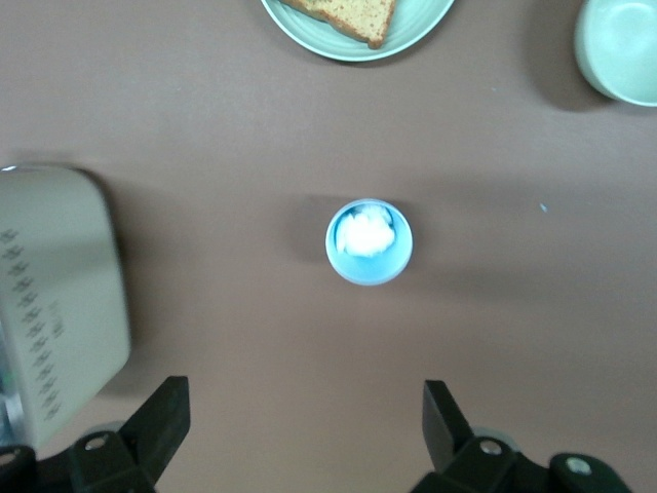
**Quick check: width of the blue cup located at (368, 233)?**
8.3 cm

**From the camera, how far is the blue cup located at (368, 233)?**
39.5 cm

